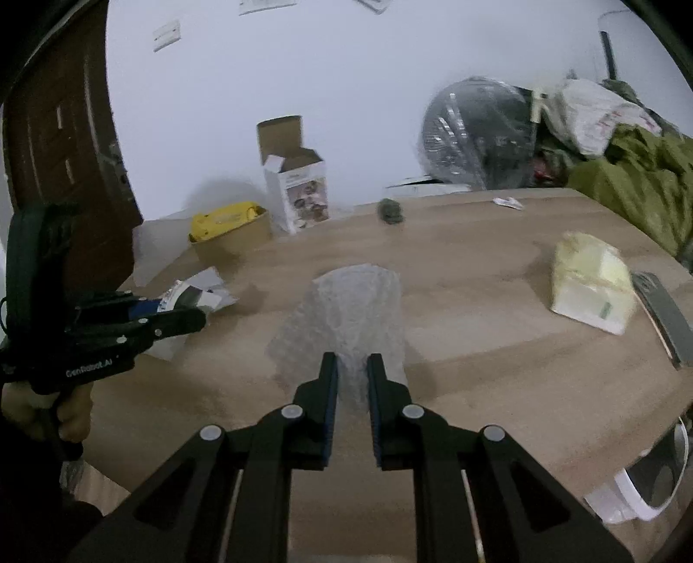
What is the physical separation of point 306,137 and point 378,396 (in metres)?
0.750

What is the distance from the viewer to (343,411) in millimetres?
122

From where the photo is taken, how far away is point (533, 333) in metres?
0.206

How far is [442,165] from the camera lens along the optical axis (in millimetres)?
725

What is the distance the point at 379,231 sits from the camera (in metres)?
0.439

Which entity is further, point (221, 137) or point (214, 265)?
point (221, 137)

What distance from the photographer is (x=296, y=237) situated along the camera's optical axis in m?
0.473

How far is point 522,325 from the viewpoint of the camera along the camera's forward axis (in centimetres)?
21.7

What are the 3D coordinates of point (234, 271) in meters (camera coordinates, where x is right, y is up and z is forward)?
(-0.195, 0.030, 0.414)

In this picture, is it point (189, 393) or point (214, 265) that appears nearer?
point (189, 393)

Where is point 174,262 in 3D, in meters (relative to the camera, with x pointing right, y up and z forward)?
(-0.402, 0.061, 0.505)

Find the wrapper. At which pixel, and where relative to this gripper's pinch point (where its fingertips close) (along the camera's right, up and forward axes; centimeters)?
(186,295), offset (-12.6, 3.2, 4.5)

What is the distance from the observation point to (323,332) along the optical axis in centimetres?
12.6

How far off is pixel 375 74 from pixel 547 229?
63.2cm

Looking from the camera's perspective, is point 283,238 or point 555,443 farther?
point 283,238

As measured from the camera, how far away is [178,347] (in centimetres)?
27.7

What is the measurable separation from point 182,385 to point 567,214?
0.680 metres

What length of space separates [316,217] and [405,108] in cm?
50.3
